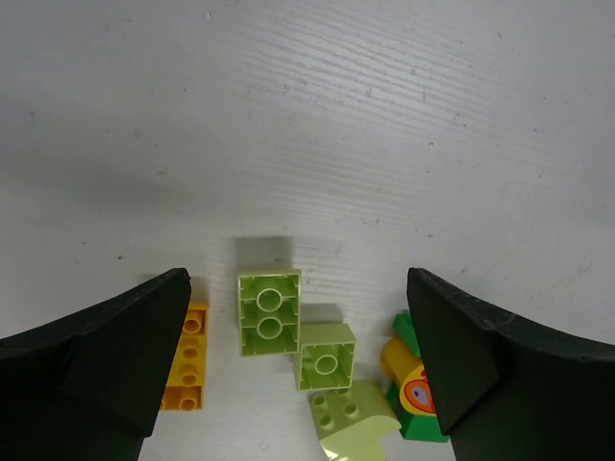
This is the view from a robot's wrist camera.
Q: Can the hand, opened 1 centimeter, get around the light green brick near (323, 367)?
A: Nope
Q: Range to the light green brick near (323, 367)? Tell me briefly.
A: The distance from the camera to the light green brick near (323, 367) is 21 centimeters.
